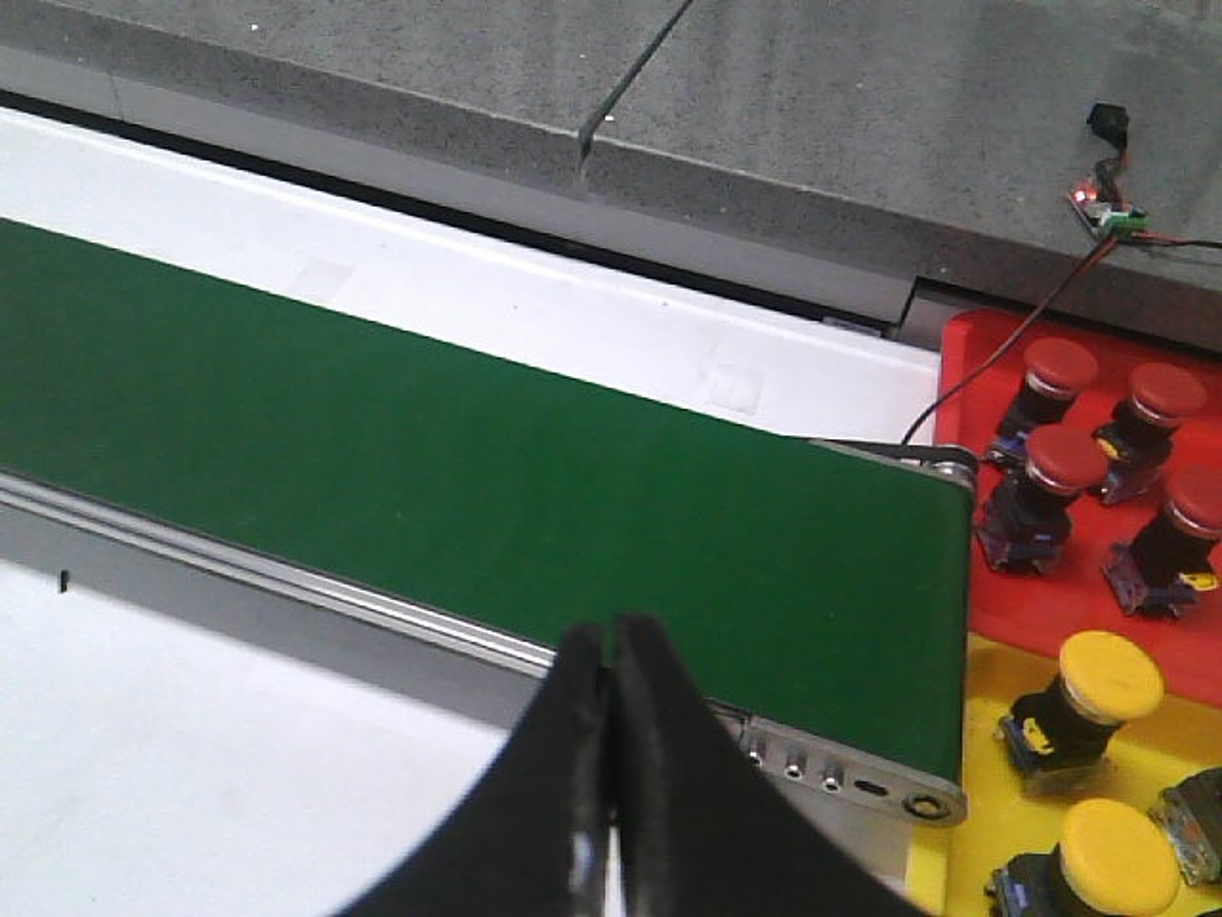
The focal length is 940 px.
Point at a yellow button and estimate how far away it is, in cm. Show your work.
Pixel: (1117, 860)
Opposite edges: (1060, 857), (1173, 857)
Span in pixels = 1173 − 1060 = 113 px
Actual span ≈ 3.7 cm
Distance from the camera = focal length × actual span ÷ span in pixels = 940 × 3.7 ÷ 113 = 30.8 cm
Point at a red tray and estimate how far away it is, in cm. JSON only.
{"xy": [1028, 612], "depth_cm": 47.0}
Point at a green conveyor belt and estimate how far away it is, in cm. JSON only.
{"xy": [516, 497], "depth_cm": 40.7}
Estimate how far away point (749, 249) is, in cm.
61.7
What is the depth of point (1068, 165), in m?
0.613
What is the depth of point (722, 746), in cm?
8.3
